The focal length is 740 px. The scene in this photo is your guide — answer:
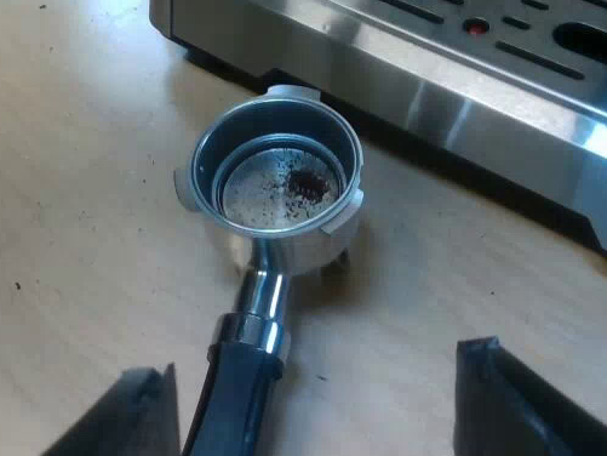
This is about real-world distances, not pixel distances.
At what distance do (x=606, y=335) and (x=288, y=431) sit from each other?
123mm

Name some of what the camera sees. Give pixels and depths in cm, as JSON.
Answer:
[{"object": "dark handle", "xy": [238, 410], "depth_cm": 22.9}]

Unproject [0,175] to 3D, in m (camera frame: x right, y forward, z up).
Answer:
(-0.138, 0.341, 0.024)

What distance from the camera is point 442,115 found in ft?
0.966

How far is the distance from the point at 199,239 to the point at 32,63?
0.154 metres

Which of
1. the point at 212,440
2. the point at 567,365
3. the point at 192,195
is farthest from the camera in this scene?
the point at 567,365

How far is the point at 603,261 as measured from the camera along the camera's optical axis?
29.7 centimetres

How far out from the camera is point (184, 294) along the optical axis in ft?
0.971

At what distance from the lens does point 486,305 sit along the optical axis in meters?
0.287

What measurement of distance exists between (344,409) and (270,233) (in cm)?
7.3

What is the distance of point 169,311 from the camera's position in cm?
29.1

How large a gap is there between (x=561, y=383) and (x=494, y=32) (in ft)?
0.456

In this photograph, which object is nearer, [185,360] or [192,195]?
[192,195]

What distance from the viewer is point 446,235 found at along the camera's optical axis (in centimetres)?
30.8

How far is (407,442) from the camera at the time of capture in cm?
25.4

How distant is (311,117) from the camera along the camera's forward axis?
264mm

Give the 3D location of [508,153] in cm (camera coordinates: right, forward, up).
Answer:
(7.8, 28.5, 2.8)

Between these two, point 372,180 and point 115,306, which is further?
point 372,180
